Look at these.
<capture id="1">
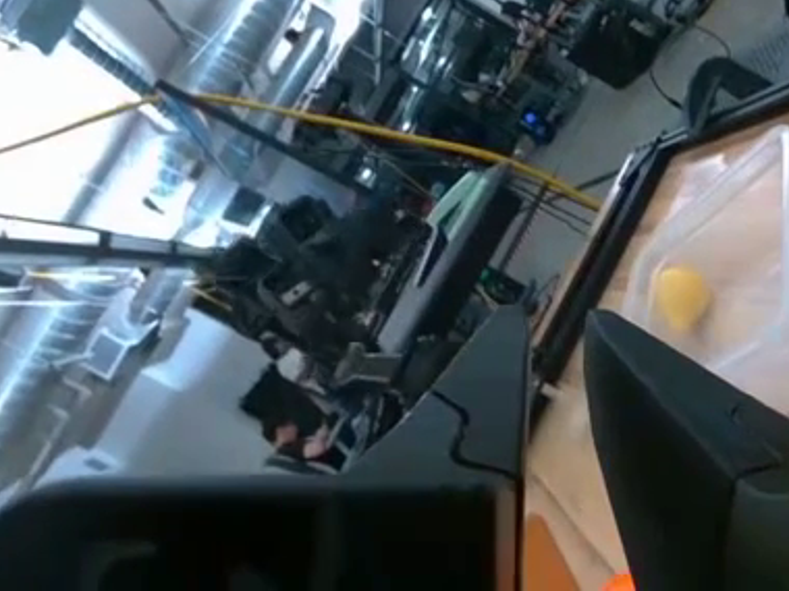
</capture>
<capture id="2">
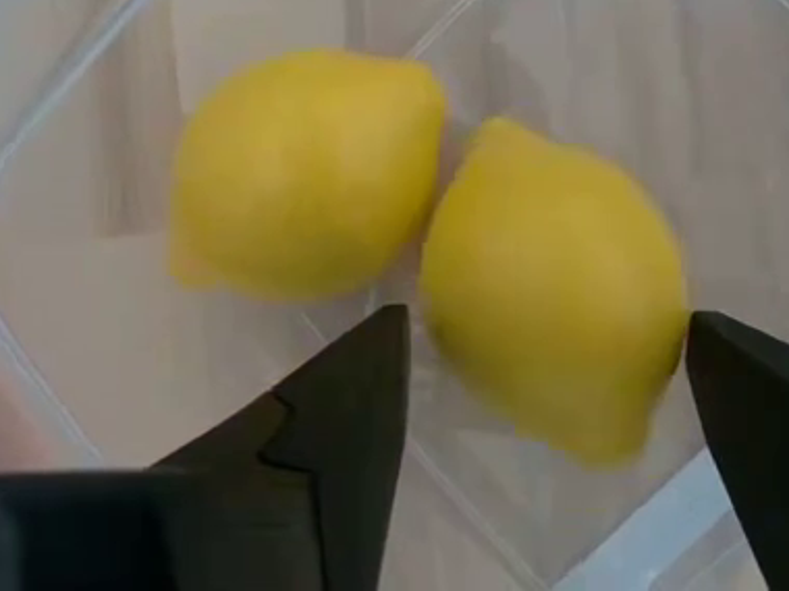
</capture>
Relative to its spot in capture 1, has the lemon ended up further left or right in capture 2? left
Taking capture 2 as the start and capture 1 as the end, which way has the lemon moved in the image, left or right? right
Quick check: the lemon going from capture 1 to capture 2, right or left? left
